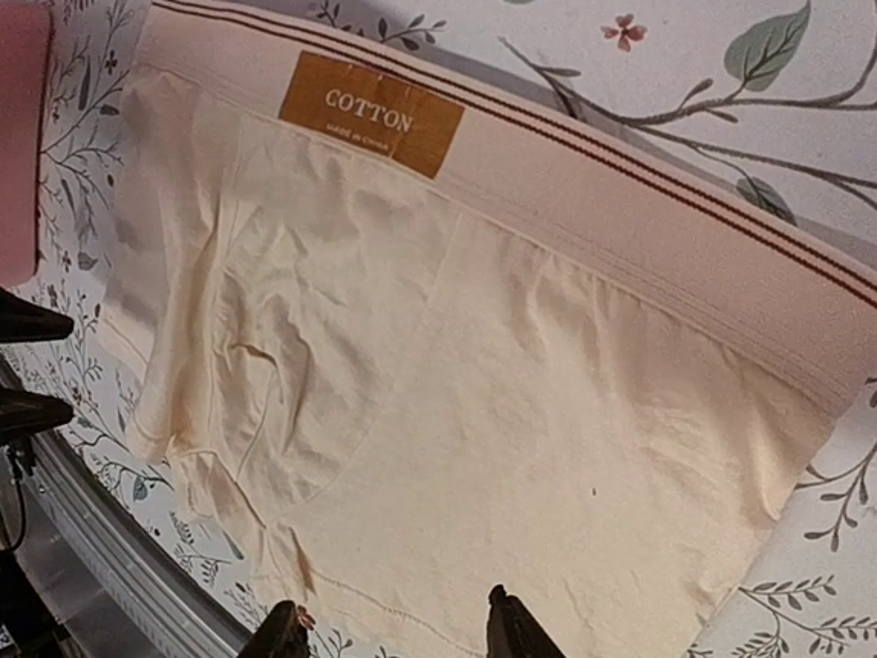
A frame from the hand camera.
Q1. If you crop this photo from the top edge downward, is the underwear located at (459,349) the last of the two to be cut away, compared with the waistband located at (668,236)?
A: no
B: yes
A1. B: yes

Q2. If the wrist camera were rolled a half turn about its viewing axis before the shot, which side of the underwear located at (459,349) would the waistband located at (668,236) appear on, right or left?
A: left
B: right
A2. A: left

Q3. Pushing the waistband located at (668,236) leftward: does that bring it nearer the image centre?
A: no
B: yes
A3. B: yes

